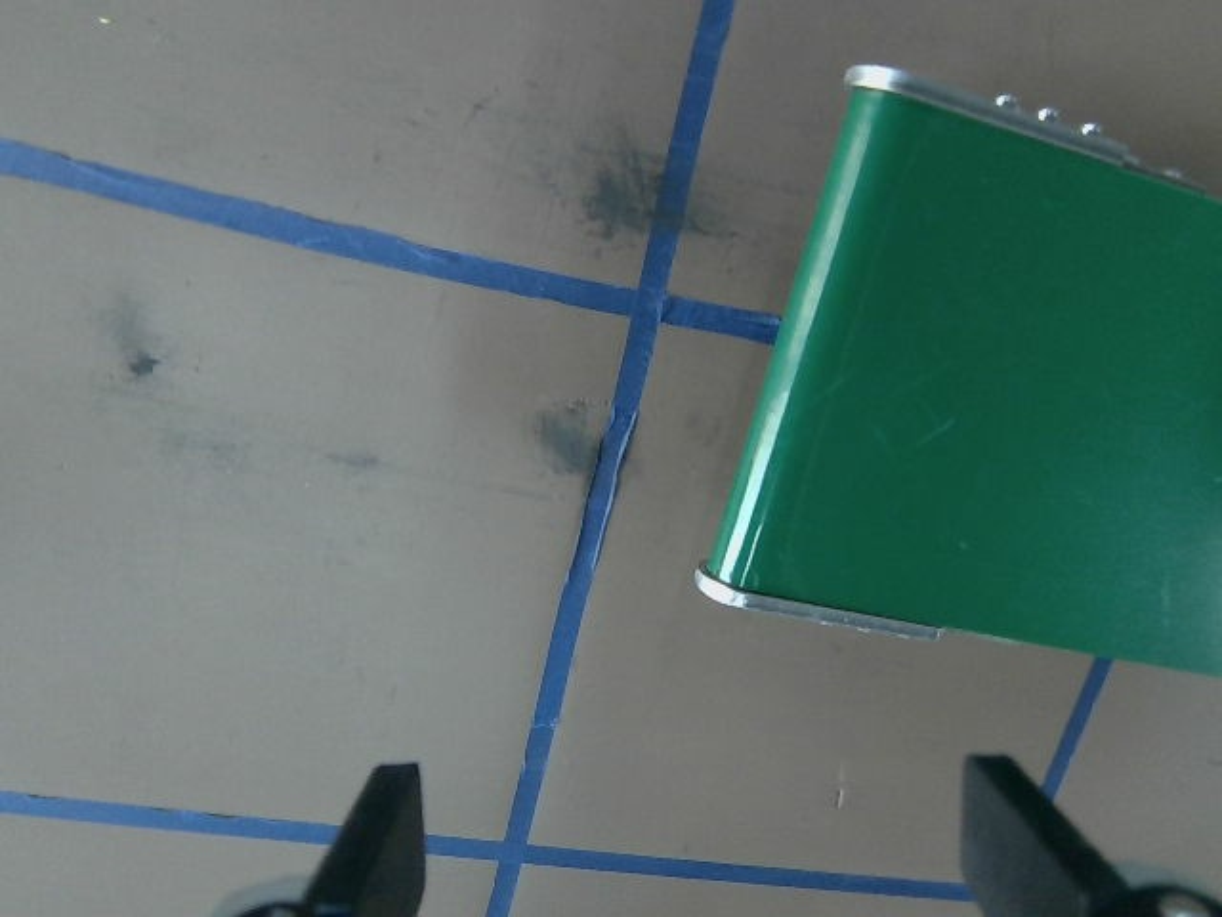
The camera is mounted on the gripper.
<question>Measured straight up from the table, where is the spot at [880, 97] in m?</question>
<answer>0.070 meters.</answer>
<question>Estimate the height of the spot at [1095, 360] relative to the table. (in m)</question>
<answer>0.070 meters.</answer>
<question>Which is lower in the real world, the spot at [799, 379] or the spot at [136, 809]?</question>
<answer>The spot at [136, 809].</answer>
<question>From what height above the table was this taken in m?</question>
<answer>0.319 meters.</answer>
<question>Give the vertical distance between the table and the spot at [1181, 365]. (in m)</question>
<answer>0.070 meters.</answer>
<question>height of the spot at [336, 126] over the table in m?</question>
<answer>0.000 meters.</answer>
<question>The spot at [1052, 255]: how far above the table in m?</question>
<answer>0.070 meters.</answer>
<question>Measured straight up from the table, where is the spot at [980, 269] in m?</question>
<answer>0.071 meters.</answer>
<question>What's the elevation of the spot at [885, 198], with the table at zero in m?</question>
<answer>0.071 meters.</answer>
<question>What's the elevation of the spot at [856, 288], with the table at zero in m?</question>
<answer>0.071 meters.</answer>
